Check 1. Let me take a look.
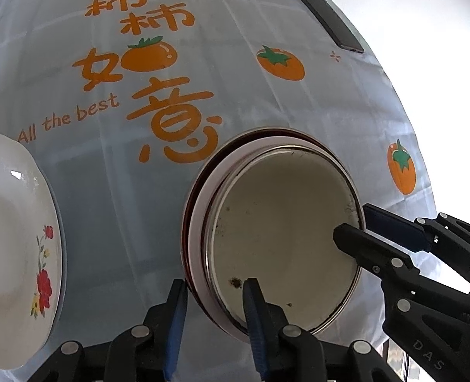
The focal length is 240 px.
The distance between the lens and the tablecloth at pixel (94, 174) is 16.3 cm.
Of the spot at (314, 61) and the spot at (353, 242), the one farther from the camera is the spot at (314, 61).
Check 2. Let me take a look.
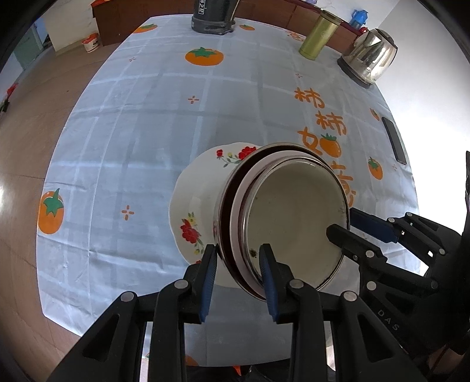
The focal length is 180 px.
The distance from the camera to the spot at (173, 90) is 29.4 cm.
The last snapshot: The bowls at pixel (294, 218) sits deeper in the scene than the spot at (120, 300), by 10.3 cm.
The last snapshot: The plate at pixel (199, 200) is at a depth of 21.9 cm.
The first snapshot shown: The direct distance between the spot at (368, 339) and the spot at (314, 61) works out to 35.8 cm.
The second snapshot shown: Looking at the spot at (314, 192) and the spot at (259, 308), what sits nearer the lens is the spot at (314, 192).
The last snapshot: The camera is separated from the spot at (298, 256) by 15.1 cm.
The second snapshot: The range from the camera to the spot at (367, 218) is 13.3 cm.
